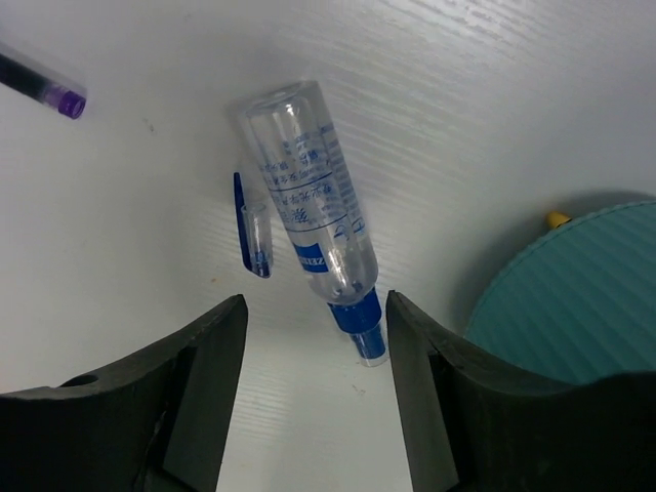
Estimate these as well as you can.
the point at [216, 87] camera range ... 6.2 inches.
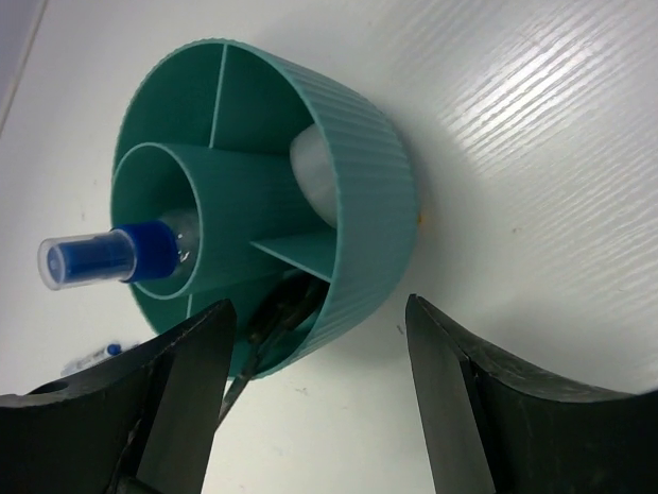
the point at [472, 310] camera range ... 8.5 inches.
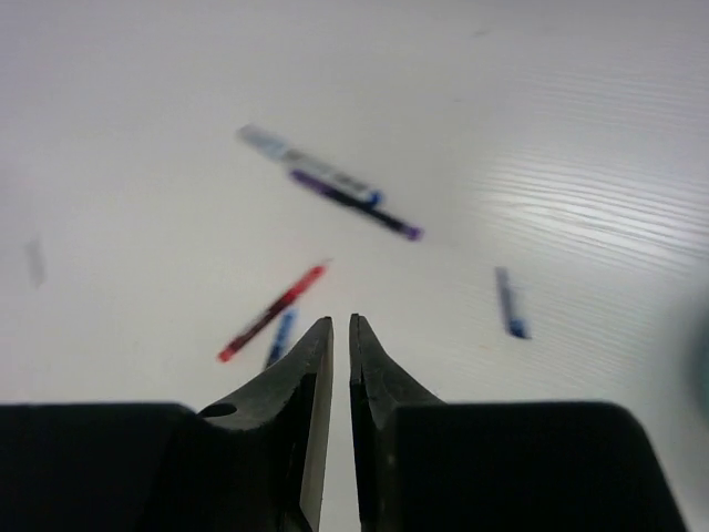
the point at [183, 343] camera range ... 14.6 inches.
